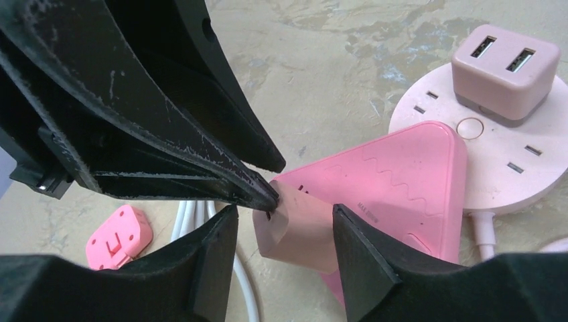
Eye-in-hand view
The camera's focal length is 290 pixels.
Operator: From this vantage point, how far off is the spot at pixel (x=184, y=156)? Use a full sentence.
Robot: The camera sees the spot at pixel (x=184, y=156) at a depth of 3.9 in.
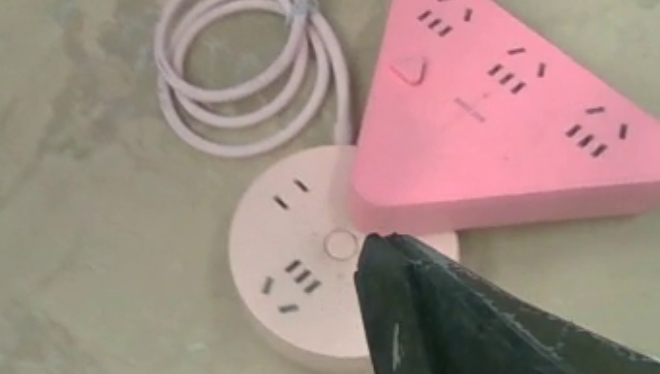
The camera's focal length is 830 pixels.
Operator: From this vantage point, how far off is the spot at pixel (x=637, y=138)? Use a full sentence.
Robot: The camera sees the spot at pixel (x=637, y=138) at a depth of 14.5 in.
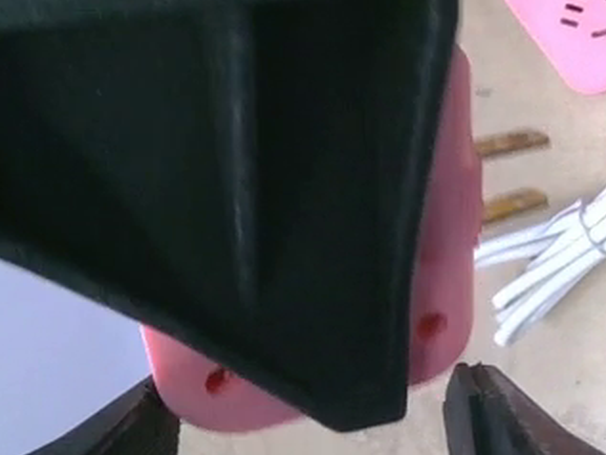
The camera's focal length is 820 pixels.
Operator: From this vantage point, how far off is the spot at pixel (x=339, y=371)? Use a full sentence.
Robot: The camera sees the spot at pixel (x=339, y=371) at a depth of 4.9 in.
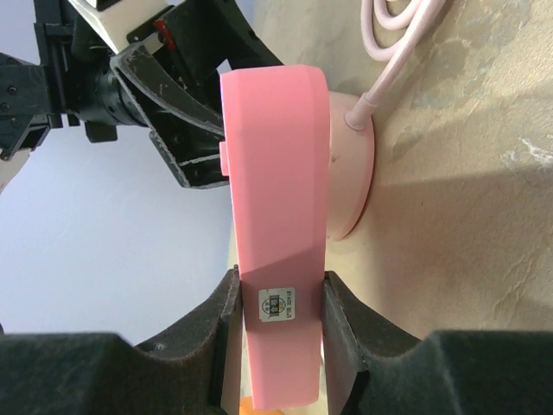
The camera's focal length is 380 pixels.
Operator: From this vantage point, how far off is the spot at pixel (x=43, y=300)? Use a full sentence.
Robot: The camera sees the spot at pixel (x=43, y=300) at a depth of 25.8 in.
